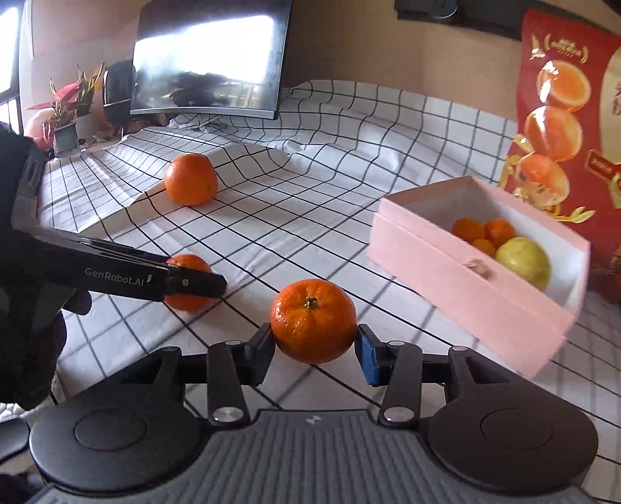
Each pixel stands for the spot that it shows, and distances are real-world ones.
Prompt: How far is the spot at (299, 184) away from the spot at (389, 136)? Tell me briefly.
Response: 16.9 cm

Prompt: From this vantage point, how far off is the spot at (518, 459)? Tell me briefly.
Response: About 3.5 cm from the camera.

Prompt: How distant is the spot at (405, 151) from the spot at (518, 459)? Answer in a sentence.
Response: That's roughly 45.5 cm.

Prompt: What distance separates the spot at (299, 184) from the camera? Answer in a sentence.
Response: It's roughly 44.9 cm from the lens.

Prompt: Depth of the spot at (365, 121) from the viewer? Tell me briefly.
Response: Around 45.3 cm.

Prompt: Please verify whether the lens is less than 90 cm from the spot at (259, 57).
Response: Yes.

